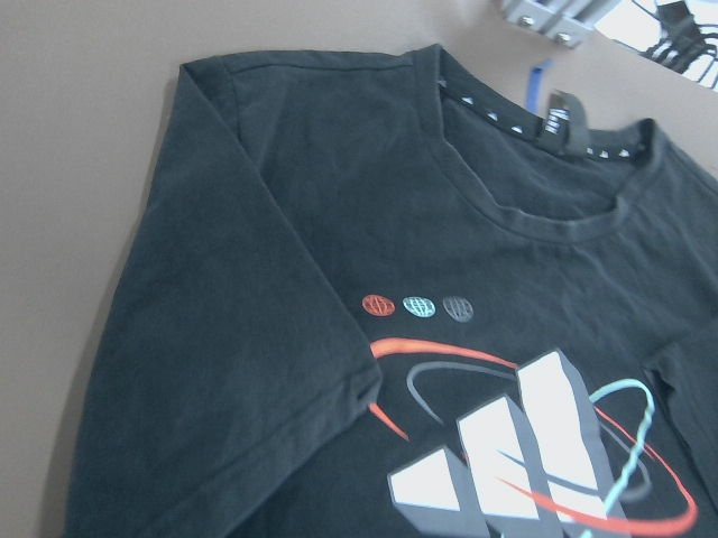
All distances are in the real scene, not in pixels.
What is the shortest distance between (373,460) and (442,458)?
0.041 meters

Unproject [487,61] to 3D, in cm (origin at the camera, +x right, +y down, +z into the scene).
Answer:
(8.9, -14.8, 36.4)

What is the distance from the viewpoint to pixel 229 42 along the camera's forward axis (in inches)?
11.84

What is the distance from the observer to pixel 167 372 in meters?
0.234

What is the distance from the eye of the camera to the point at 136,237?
0.831 ft

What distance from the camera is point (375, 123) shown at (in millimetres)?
317

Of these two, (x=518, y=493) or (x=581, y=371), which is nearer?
(x=518, y=493)

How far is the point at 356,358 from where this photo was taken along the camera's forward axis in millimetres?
265

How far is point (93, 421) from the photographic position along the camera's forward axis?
221 millimetres

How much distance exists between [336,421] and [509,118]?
23.4cm

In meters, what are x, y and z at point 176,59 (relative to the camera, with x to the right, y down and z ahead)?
(-0.101, -0.117, 0.287)

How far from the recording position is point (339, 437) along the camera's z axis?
0.270 metres

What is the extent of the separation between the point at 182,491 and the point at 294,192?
0.518ft

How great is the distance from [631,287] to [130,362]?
1.037 feet

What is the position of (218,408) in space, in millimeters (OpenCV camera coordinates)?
(-64, 62, 236)

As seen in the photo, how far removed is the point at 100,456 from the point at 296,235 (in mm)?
133

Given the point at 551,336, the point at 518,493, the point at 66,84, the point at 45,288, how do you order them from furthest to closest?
the point at 551,336, the point at 518,493, the point at 66,84, the point at 45,288

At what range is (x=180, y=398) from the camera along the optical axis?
232 mm

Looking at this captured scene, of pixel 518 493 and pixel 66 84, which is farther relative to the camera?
pixel 518 493

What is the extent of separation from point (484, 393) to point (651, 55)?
0.432 meters

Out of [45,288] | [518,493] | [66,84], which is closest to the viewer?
[45,288]

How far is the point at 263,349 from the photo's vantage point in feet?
0.822

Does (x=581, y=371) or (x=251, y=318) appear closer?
(x=251, y=318)
